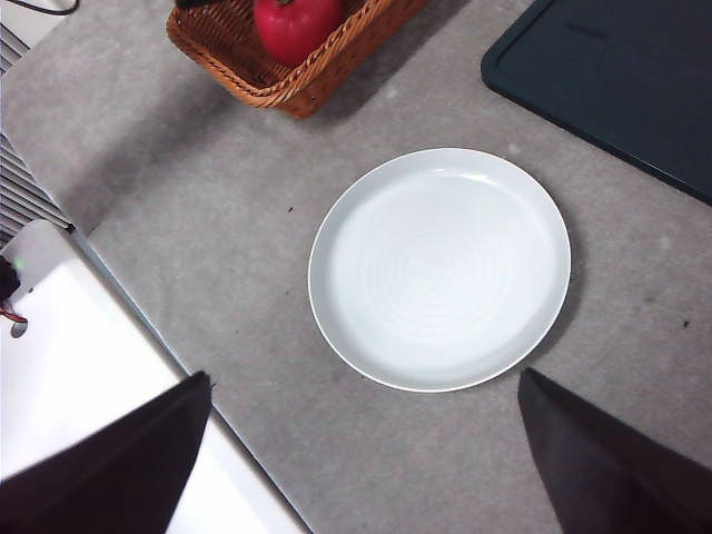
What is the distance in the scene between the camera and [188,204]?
18.55 inches

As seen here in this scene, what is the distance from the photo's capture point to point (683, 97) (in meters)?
0.36

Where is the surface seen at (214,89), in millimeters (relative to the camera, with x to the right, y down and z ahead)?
(-156, -182, 522)

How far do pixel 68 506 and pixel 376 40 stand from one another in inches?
18.24

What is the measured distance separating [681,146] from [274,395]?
13.27 inches

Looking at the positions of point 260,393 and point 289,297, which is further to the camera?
point 289,297

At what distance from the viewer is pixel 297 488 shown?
0.34 m

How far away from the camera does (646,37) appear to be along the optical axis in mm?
388

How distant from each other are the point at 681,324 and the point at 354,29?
0.32 m

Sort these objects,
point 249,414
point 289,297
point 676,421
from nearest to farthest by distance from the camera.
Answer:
point 676,421 → point 249,414 → point 289,297

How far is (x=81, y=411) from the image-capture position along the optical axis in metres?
0.41

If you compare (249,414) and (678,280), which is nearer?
(678,280)

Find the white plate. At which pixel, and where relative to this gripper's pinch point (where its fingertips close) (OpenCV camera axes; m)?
(439,268), offset (0.054, -0.027, 0.243)

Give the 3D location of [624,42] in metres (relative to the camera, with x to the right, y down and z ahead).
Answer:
(0.202, -0.174, 0.392)

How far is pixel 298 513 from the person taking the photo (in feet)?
1.10

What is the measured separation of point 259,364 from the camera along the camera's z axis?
385mm

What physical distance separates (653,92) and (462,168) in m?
0.15

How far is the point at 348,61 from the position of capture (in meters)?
0.45
